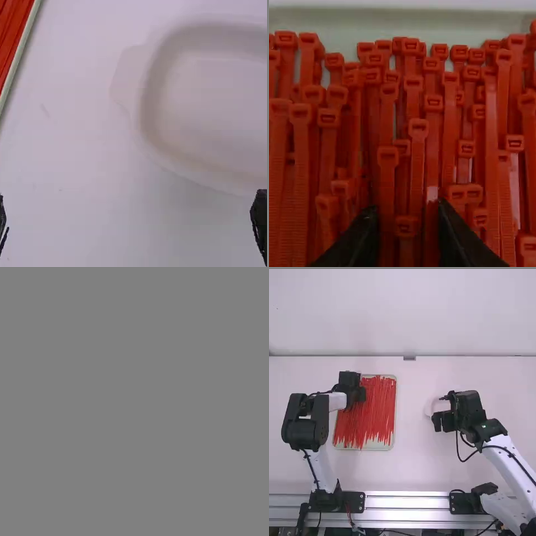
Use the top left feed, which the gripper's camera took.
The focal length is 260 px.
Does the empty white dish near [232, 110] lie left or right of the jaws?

right

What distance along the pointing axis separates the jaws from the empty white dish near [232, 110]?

15.2 cm

